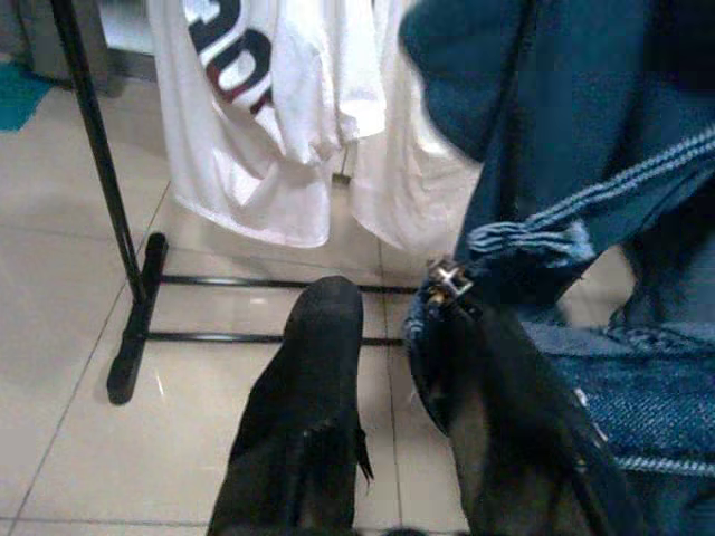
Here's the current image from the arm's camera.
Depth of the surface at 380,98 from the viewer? 46.3 cm
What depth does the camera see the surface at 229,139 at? 59.2 cm
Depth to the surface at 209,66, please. 50.6 cm
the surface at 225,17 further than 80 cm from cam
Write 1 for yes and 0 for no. 0
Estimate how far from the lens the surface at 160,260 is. 85.7 cm
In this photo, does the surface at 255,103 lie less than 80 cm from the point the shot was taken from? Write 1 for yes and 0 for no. 1
